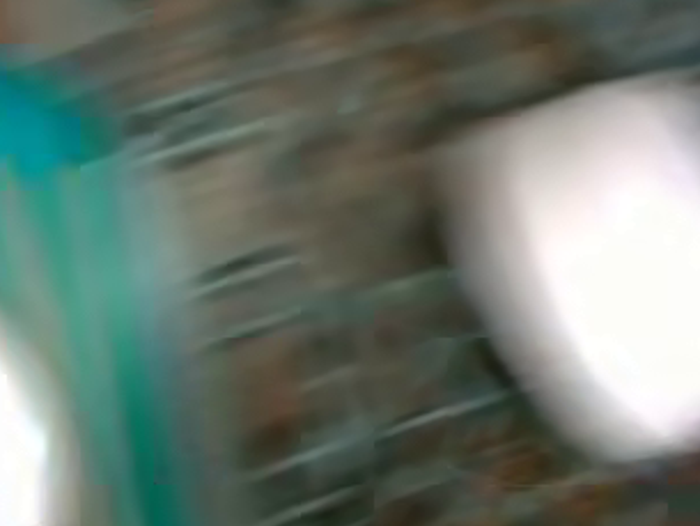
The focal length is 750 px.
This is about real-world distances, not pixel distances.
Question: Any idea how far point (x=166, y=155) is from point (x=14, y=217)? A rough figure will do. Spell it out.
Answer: Sixty-one millimetres.

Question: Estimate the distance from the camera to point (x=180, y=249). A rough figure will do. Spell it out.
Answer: Two hundred eighty-three millimetres.

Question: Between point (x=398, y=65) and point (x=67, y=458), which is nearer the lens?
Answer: Point (x=67, y=458).

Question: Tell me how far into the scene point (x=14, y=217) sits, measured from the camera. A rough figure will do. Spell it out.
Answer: Two hundred seventy-two millimetres.

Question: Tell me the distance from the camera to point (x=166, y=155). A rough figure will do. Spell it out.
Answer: Two hundred eighty-six millimetres.

